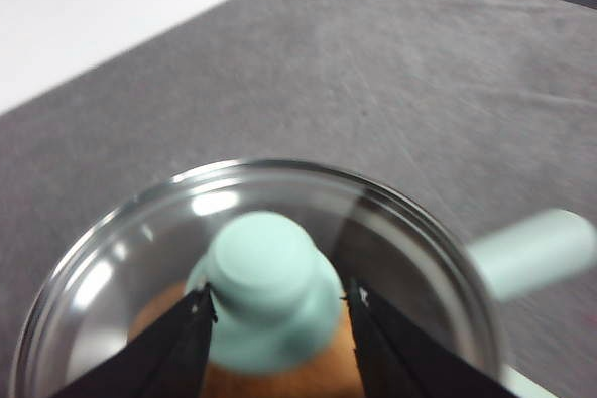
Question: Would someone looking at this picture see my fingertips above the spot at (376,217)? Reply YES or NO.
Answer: NO.

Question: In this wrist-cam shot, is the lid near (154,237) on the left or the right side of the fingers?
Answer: The lid near (154,237)? left.

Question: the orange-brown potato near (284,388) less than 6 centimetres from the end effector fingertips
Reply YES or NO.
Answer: YES

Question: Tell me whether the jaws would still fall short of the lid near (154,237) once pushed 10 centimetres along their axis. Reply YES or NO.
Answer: NO

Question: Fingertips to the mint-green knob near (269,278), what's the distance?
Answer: My estimate: 7 millimetres.

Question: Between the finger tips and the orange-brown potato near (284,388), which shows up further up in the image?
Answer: The finger tips are further up in the image.

